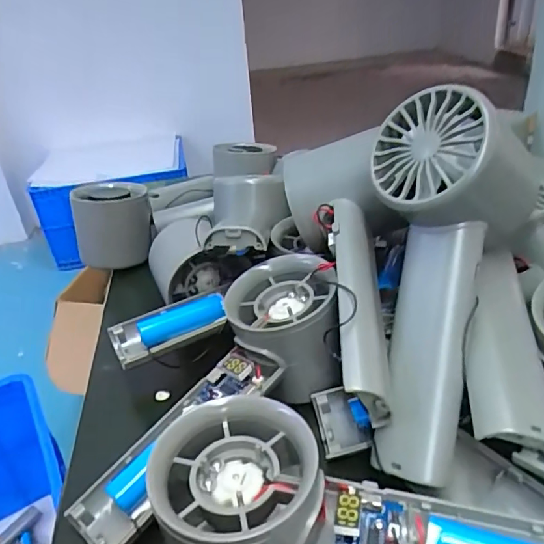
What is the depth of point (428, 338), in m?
0.200
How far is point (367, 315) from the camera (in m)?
0.213
